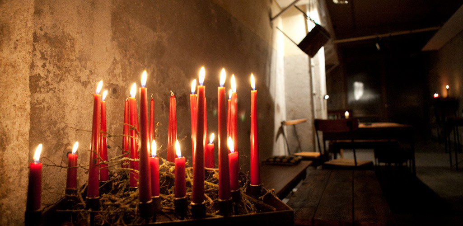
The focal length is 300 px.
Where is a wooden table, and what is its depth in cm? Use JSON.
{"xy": [378, 134], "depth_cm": 353.4}
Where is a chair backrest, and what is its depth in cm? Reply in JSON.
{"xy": [336, 125], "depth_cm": 281.5}
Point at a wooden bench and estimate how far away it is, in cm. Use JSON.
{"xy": [283, 176], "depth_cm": 201.5}
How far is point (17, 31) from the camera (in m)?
1.161
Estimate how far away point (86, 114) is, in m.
1.332
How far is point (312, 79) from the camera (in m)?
4.063
